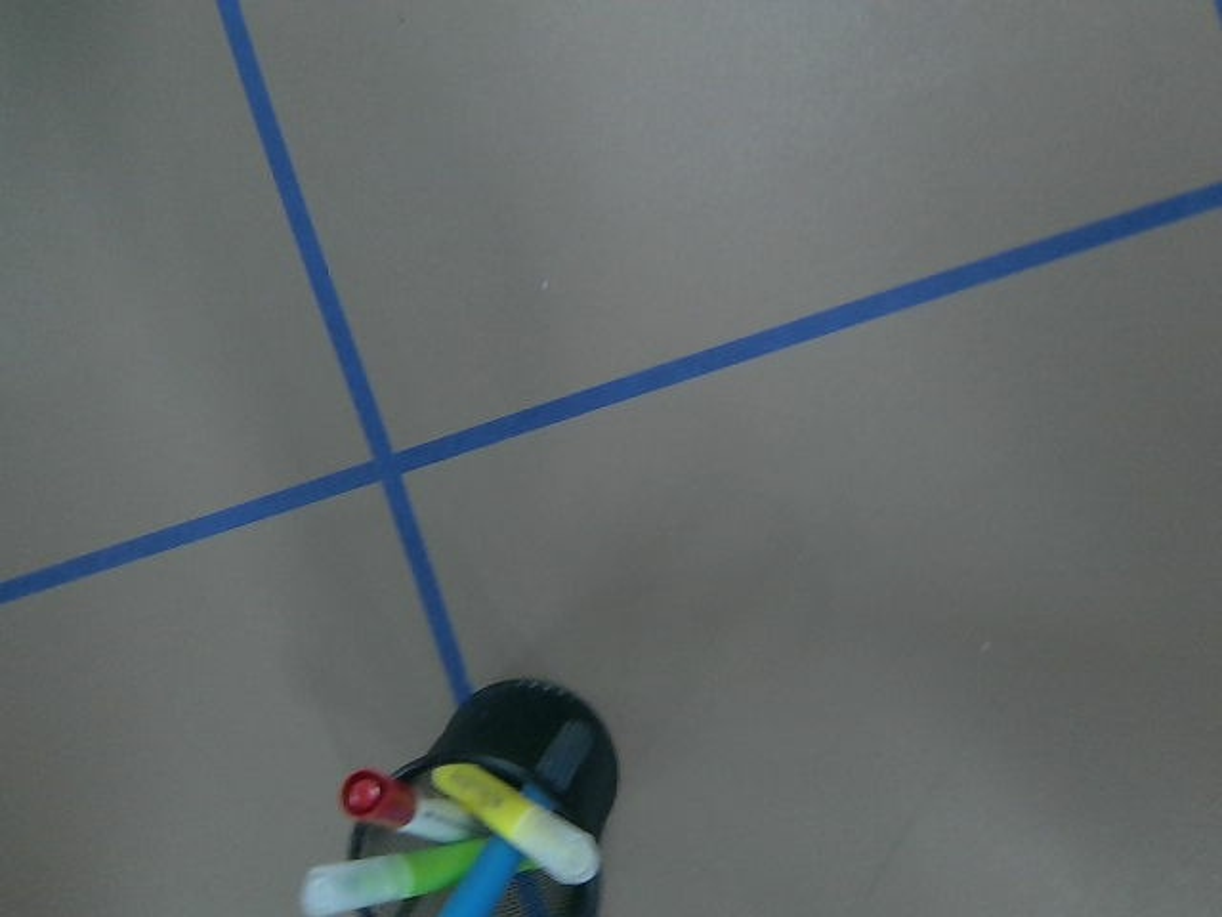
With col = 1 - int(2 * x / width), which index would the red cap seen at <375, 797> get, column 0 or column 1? column 1
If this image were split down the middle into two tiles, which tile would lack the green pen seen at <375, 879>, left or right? right
